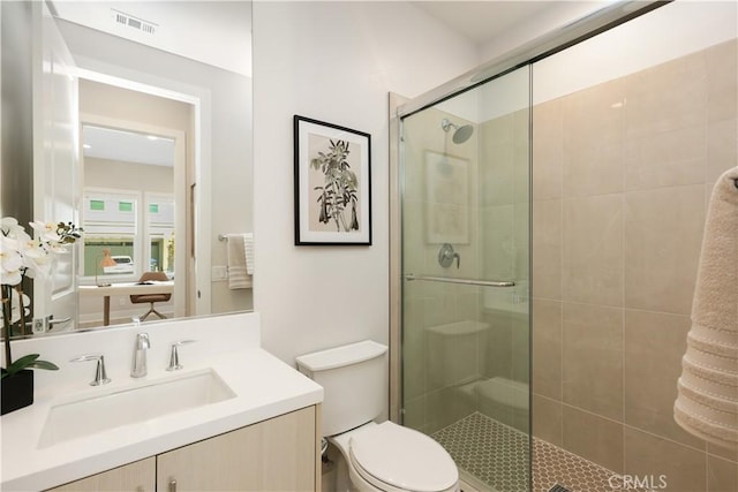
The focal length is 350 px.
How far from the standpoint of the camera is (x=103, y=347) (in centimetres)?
112

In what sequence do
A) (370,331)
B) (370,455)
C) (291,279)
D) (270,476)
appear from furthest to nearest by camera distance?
1. (370,331)
2. (291,279)
3. (370,455)
4. (270,476)

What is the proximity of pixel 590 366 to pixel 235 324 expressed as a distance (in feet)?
5.95

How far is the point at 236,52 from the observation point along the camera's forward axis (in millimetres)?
1397

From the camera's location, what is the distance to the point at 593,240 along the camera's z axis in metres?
1.88

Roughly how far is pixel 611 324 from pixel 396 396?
3.92 feet

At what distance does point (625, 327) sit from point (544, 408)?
68 cm

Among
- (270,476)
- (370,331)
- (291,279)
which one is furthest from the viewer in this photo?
(370,331)

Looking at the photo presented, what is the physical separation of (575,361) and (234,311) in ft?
5.90

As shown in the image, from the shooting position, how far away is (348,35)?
5.74 feet

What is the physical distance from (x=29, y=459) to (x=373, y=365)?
1.16 m

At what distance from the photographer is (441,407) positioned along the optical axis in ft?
6.13

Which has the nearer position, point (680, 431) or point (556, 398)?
point (680, 431)

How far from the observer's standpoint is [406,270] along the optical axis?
1964 millimetres

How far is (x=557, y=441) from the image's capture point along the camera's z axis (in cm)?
202

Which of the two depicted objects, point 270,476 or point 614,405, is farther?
point 614,405

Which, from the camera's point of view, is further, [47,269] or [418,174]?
[418,174]

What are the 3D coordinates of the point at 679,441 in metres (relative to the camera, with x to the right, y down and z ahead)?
(1.40, 0.88, 1.59)

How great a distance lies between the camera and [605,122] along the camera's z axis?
1.84 m

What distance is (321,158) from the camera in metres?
1.64

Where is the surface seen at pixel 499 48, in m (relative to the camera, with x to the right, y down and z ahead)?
(0.88, -1.32, 2.37)

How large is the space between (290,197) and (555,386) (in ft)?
5.95

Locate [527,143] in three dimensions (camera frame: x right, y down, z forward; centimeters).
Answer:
(64, -42, 143)
